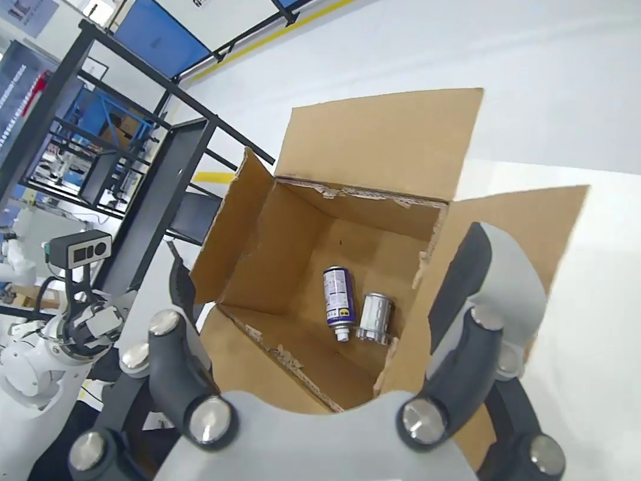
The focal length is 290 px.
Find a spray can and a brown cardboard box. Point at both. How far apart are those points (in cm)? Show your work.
Spray can: at (337, 285), depth ≈ 46.1 cm
Brown cardboard box: at (364, 186), depth ≈ 35.0 cm
Difference in the image plane ≈ 15.3 cm
Depth difference = 46.1 - 35.0 = 11.1 cm
Straight-line distance = √(difference in the image plane² + depth difference²) = √(15.3² + 11.1²) = 18.9 cm
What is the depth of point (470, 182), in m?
0.43
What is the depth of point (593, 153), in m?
0.86
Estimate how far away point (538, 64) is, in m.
1.09
